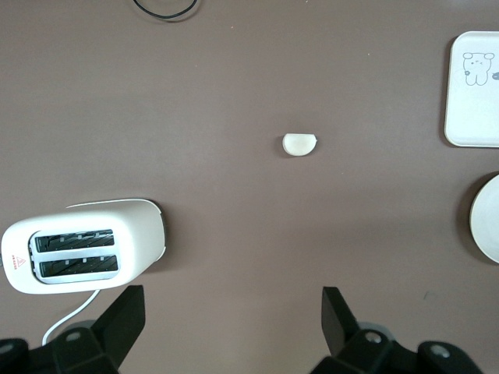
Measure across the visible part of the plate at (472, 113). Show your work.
Actual size: about 22.3 cm
Opposite edges: (472, 31), (472, 146)
Size in pixels = 146 - 31 = 115 px
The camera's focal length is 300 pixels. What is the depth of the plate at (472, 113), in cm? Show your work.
Depth = focal length * actual size / size in pixels = 300 * 22.3 / 115 = 58.2 cm
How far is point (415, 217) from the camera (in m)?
0.62
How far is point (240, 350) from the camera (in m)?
0.65
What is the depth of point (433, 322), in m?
0.64
